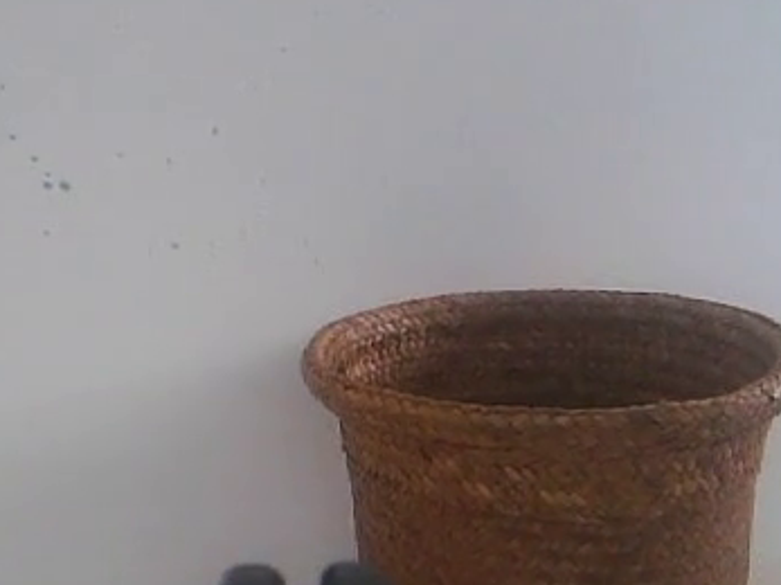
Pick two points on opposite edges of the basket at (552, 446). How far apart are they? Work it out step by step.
Real size ≈ 20.2 cm
Opposite edges: (352, 487), (748, 562)
Size in the image = sqrt((748 - 352)^2 + (562 - 487)^2) = 403 px
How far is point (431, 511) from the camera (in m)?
0.535
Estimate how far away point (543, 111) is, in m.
0.681
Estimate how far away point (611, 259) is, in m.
0.722
